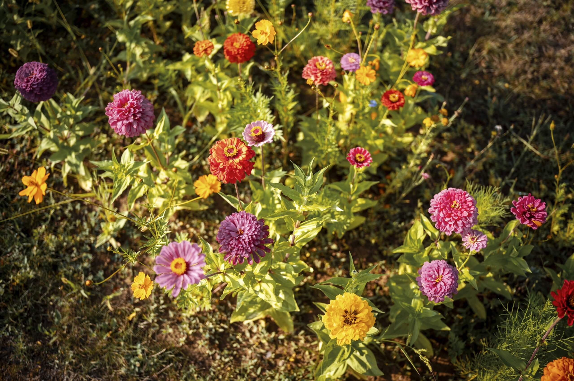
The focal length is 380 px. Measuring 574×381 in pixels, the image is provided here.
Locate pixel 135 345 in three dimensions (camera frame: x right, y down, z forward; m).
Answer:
(-1.16, 1.18, 2.90)

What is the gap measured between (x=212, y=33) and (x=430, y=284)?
2.72 m

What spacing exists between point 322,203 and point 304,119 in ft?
3.40

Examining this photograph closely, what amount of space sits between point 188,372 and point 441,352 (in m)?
1.92

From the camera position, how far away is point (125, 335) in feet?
9.59

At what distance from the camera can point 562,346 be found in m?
2.54

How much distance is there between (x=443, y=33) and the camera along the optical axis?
13.8 ft

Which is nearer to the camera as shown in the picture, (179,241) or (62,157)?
(179,241)

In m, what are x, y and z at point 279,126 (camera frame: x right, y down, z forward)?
(-0.05, -0.50, 2.96)

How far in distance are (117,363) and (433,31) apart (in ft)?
12.2

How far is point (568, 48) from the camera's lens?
4219 mm

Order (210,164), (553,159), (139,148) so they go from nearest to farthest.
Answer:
(210,164), (139,148), (553,159)

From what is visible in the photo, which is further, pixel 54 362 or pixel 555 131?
pixel 555 131

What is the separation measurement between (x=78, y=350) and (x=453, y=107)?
4047mm

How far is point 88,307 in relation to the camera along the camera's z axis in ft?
9.89

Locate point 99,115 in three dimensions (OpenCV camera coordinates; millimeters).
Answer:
(-1841, -732, 3740)

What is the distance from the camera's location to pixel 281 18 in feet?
13.0

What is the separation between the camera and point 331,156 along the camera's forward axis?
319cm

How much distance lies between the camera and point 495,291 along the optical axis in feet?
9.00

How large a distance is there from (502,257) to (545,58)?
9.27ft

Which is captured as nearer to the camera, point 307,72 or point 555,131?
point 307,72

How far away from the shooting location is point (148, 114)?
2436 millimetres

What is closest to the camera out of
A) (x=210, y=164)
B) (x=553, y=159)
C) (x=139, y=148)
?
(x=210, y=164)
